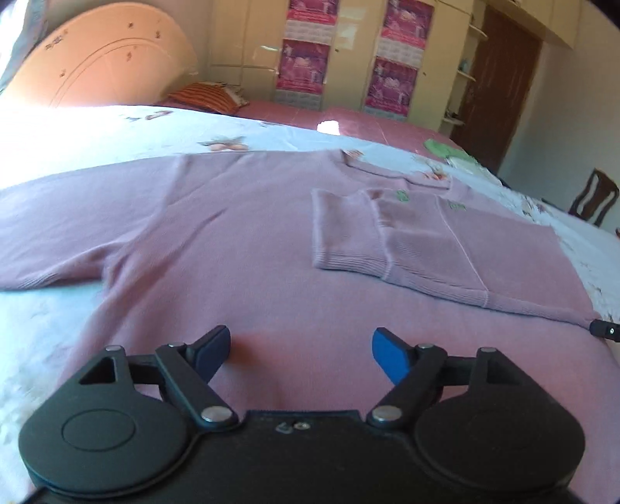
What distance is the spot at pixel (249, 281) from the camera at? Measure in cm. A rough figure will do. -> ~18 cm
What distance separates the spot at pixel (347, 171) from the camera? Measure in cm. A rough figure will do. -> ~32 cm
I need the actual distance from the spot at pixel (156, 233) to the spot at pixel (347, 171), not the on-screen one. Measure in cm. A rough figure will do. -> ~22 cm
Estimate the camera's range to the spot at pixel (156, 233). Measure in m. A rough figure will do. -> ~0.20 m
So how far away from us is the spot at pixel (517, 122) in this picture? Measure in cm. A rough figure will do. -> ~232 cm
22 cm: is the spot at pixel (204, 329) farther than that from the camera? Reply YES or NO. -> NO
